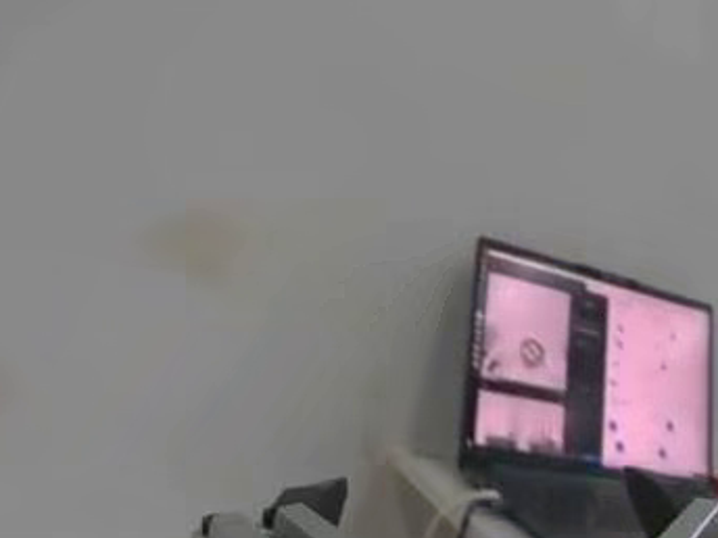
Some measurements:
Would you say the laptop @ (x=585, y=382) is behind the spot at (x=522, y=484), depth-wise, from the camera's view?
Yes
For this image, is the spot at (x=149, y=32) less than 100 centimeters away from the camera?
Yes
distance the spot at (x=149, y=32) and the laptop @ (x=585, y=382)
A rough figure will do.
58 centimeters
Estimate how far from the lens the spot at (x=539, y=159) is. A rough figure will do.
82 centimeters
